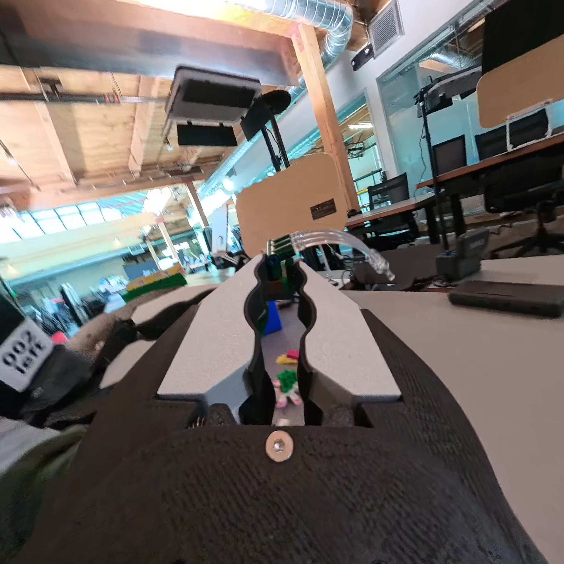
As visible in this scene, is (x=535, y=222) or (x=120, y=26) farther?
(x=535, y=222)

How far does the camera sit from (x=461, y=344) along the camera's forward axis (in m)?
0.311

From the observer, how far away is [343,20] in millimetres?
2415

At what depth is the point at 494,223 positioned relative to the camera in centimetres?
301.7

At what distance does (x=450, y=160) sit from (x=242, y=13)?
7.685 ft

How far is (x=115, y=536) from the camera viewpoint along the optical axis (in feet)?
0.129

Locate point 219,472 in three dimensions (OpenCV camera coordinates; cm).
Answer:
(-1.2, 3.7, 4.6)

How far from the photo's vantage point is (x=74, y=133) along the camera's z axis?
386.7 cm

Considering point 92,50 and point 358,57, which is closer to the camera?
point 92,50

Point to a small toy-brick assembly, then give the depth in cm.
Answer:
[279,271], 13.7 cm

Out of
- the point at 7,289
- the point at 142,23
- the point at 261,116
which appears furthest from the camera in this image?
the point at 7,289

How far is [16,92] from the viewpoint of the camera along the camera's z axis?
2399 millimetres

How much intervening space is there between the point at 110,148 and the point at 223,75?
5460mm

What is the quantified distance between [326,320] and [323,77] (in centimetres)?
352.2

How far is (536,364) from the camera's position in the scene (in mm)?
246

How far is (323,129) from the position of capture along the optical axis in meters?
2.848

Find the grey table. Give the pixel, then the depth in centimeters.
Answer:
(457,351), 30.1 centimeters

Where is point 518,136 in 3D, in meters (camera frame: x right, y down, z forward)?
(1.890, -1.161, 1.888)

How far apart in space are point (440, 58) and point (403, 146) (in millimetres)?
1330
